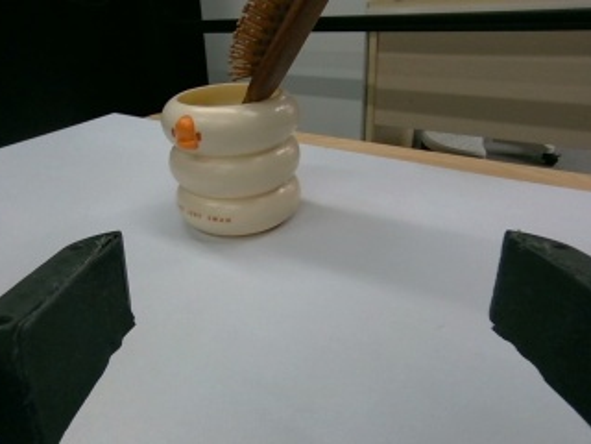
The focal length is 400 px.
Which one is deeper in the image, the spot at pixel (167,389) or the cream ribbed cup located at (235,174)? cream ribbed cup located at (235,174)
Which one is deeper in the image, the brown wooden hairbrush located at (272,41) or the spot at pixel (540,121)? spot at pixel (540,121)
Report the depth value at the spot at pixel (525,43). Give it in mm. 1170
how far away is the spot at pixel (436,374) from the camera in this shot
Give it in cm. 19.6
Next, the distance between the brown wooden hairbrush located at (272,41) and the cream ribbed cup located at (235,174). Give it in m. 0.089
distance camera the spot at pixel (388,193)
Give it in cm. 36.9
